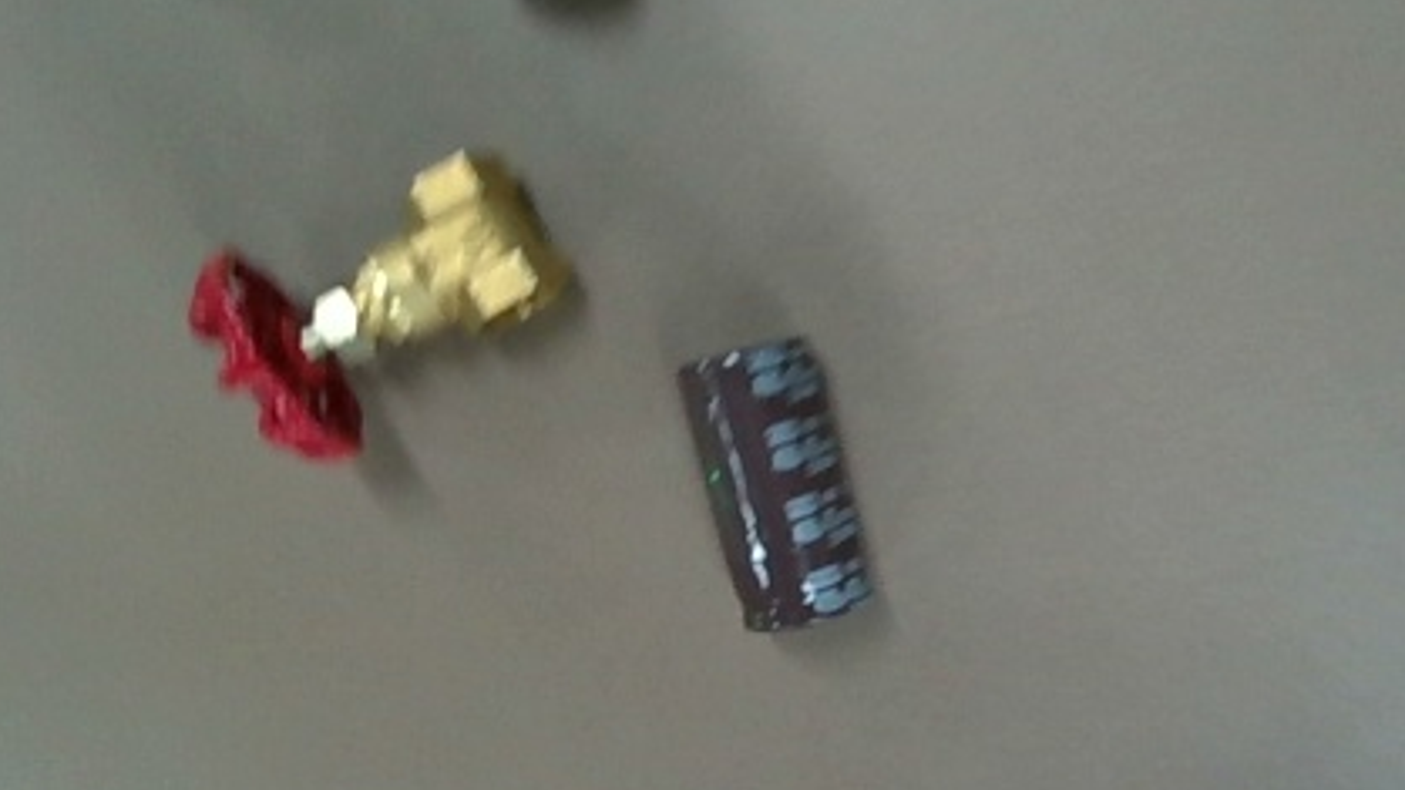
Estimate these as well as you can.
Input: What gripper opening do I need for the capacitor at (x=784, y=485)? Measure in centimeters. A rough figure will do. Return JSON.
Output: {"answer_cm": 3}
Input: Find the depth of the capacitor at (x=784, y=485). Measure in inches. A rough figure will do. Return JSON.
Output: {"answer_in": 11}
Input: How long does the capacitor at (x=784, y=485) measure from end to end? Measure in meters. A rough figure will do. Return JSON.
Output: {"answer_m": 0.06}
